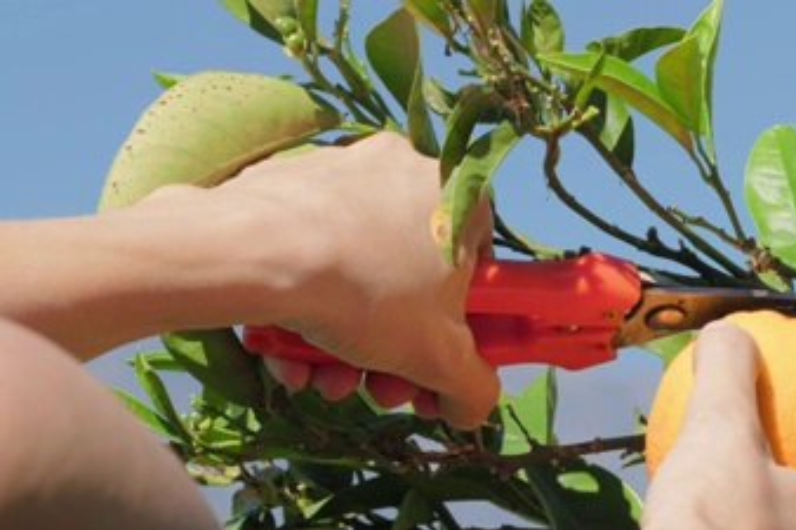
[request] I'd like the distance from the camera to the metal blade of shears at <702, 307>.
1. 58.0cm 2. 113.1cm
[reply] 2
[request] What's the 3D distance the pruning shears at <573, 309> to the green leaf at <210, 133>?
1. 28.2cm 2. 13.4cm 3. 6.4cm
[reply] 2
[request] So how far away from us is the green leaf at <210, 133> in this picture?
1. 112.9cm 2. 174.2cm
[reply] 1
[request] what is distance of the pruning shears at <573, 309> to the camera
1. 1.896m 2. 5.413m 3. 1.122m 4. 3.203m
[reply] 3
